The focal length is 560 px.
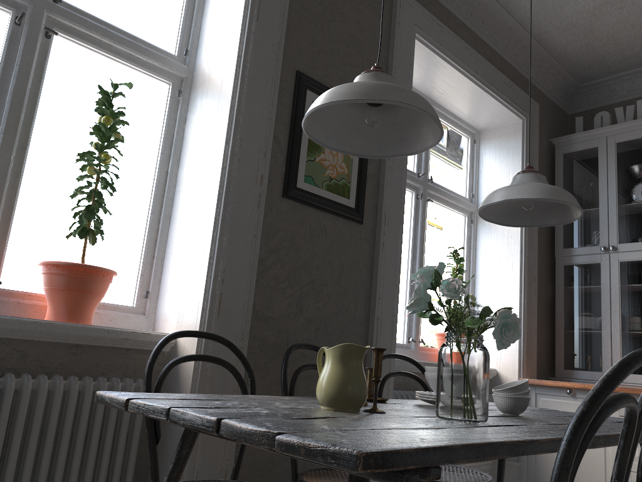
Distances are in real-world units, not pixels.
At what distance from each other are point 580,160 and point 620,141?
0.31 meters

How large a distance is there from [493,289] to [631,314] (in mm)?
928

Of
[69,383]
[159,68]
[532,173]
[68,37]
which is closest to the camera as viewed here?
[69,383]

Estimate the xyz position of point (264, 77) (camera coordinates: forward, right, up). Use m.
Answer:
(2.41, -0.35, 0.71)

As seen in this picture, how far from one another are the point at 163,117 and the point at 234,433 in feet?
6.31

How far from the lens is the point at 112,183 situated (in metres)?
2.15

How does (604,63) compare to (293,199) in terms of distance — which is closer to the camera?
(293,199)

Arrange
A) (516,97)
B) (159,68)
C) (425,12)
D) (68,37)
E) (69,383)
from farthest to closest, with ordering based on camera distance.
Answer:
(516,97) > (425,12) > (159,68) > (68,37) > (69,383)

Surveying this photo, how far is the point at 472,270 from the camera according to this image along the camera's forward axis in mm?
4213

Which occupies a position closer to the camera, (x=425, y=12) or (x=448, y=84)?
(x=425, y=12)

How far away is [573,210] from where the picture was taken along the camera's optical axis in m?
2.11

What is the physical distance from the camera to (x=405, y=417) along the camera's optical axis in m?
1.38

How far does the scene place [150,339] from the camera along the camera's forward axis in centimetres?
213

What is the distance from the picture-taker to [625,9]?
370 centimetres

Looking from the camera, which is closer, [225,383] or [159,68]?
[225,383]

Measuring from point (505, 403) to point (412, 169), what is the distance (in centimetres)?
232

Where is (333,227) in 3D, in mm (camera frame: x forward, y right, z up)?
(2671, -54, 65)

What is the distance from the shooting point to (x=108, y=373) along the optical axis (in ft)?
6.76

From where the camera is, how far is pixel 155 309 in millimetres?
2374

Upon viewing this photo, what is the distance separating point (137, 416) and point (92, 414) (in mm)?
153

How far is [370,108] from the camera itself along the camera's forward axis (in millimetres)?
1480

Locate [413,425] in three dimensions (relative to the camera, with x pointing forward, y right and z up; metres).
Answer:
(1.22, 0.15, -0.40)

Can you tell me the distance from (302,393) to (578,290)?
255cm
